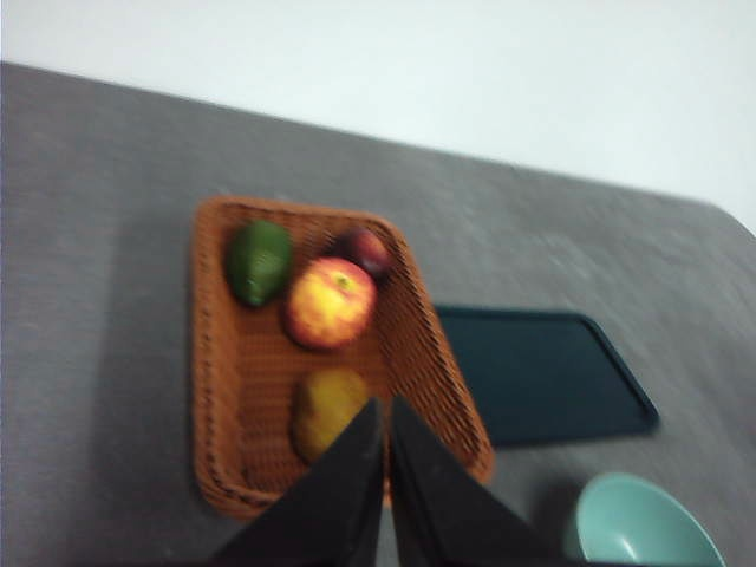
### how far ahead along the gripper direction is the red-yellow apple at column 332, row 298
Measure in inches. A rough figure will do. Spell it out.
eleven inches

### how far ahead along the gripper direction is the teal bowl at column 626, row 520
Measure in inches. A rough figure will do. Spell it out.
nine inches

### how far ahead along the gripper direction is the green fruit at column 258, row 260
Measure in inches. A rough figure will do. Spell it out.
twelve inches

### How far must the end effector travel sideways and vertically to aim directly at the teal bowl? Measure in inches. A rough figure will do. Spell it out.
right: seven inches and down: ten inches

